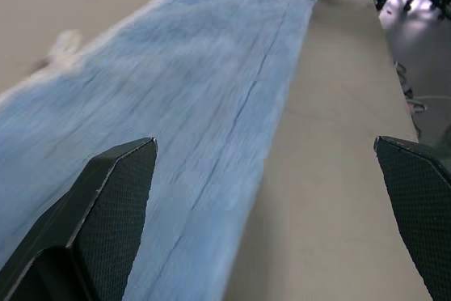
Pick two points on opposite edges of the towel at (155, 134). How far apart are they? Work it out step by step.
Actual size ≈ 12.4 cm
Edge pixels: (12, 88), (263, 170)
Size in pixels = √((263 - 12)² + (170 - 88)²) = 264 px
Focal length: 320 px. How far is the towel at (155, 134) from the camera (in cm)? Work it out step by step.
Depth = focal length · actual size / size in pixels = 320 · 12.4 / 264 = 15.0 cm
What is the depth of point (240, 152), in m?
0.148
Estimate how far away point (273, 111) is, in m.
0.173
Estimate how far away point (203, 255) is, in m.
0.113
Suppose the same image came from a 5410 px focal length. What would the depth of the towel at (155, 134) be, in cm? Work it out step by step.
Depth = focal length · actual size / size in pixels = 5410 · 12.4 / 264 = 254.1 cm
